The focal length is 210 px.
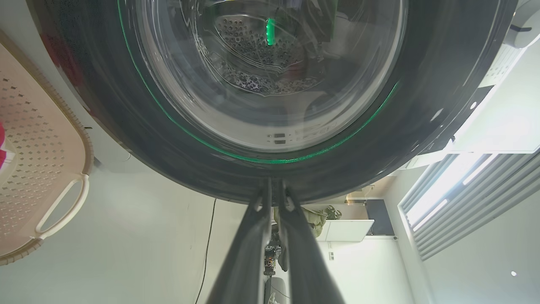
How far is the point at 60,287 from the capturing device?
0.416 metres

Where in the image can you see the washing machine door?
(422, 105)
